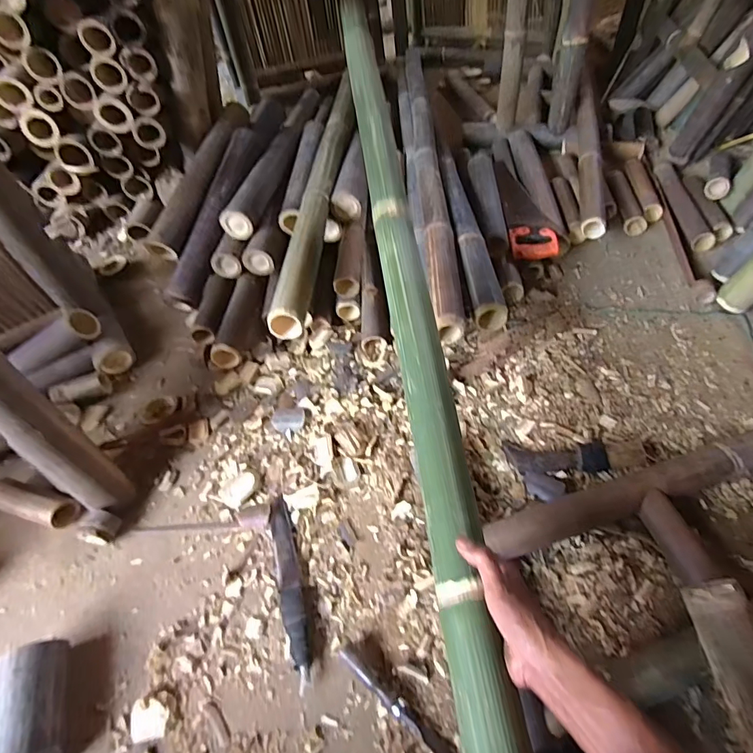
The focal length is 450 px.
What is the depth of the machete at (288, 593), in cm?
69.4
